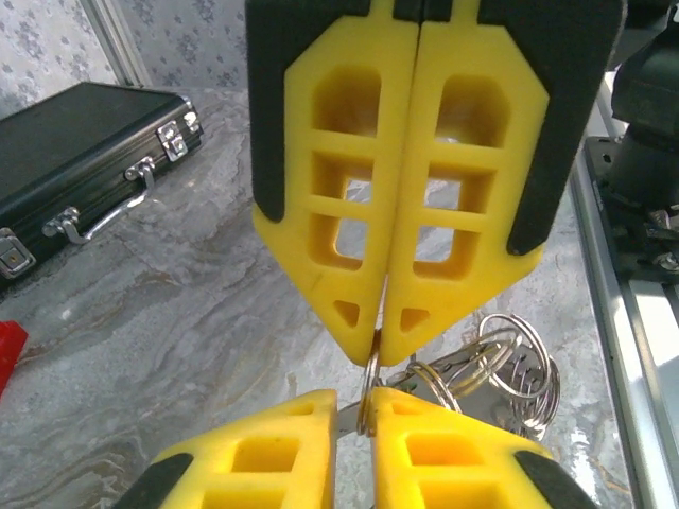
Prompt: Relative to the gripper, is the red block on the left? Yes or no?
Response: yes

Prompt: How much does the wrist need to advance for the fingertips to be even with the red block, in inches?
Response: 7.3 inches

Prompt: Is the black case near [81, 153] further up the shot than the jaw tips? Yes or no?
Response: yes

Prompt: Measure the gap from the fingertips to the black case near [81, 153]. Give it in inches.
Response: 16.6 inches

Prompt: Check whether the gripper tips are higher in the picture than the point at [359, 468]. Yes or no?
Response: yes

